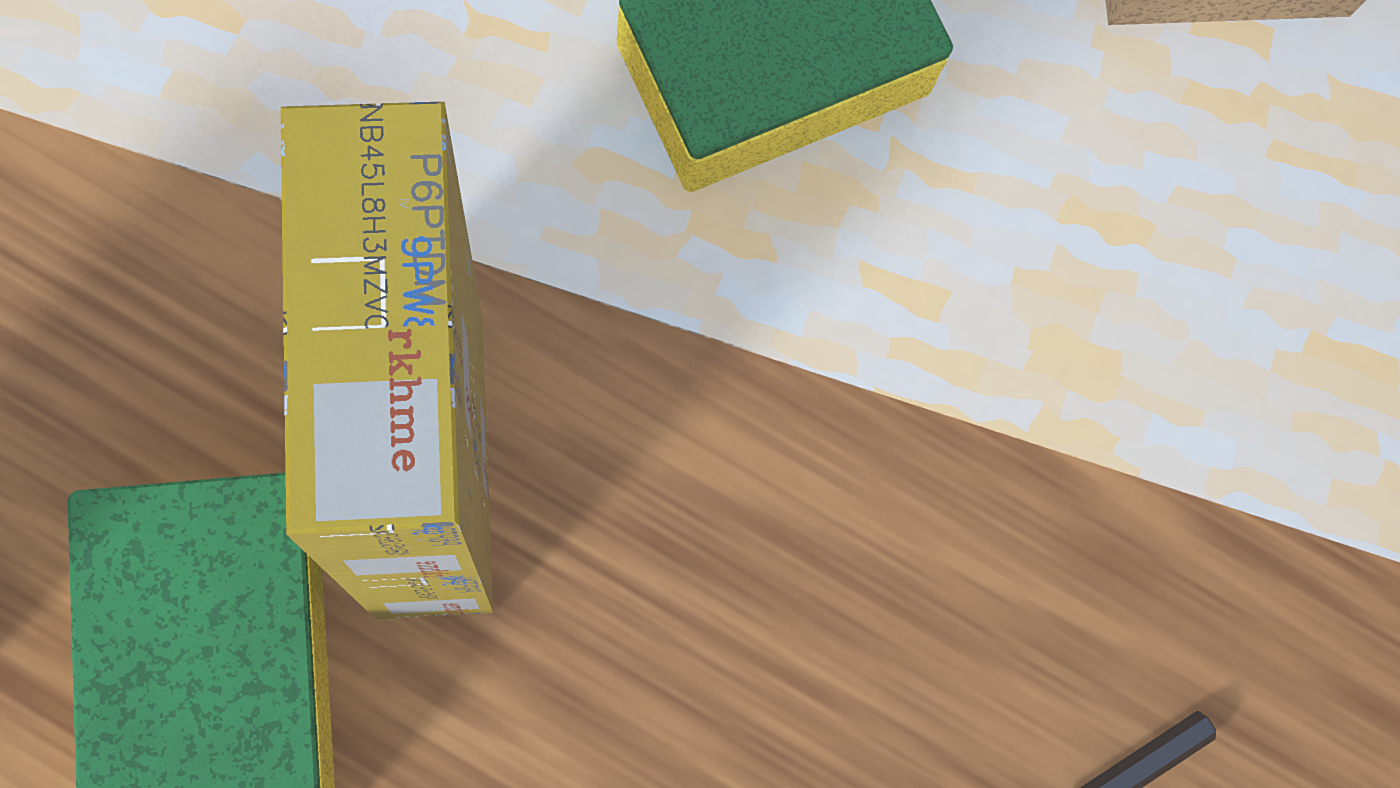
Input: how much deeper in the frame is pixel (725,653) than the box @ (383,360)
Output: 17.2 cm
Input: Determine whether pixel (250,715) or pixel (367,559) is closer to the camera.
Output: pixel (367,559)
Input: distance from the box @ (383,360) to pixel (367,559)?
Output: 5.8 cm
